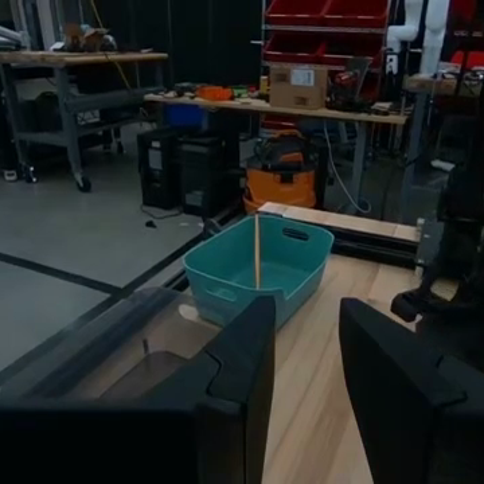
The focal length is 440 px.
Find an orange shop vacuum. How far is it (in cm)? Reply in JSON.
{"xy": [281, 167], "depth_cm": 277.2}
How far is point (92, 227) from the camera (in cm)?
286.7
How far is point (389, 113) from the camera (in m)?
2.587
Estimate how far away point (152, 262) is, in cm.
248.2
